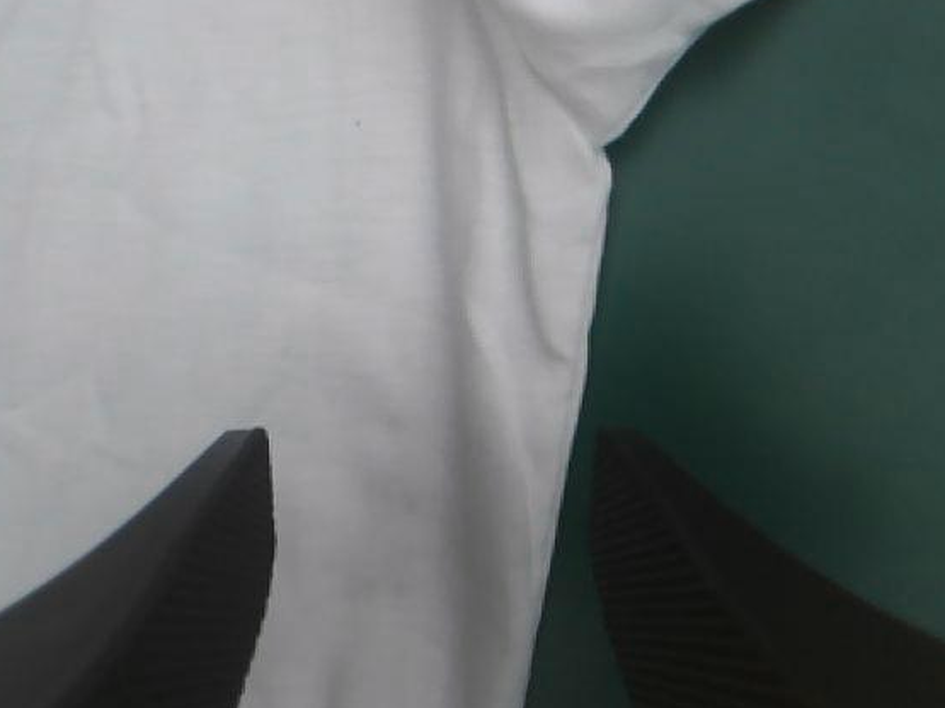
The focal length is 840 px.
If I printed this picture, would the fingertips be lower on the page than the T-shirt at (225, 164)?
Yes.
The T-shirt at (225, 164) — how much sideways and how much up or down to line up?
45 mm left and 27 mm up in the end effector's frame.
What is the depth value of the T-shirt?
192 mm, roughly.
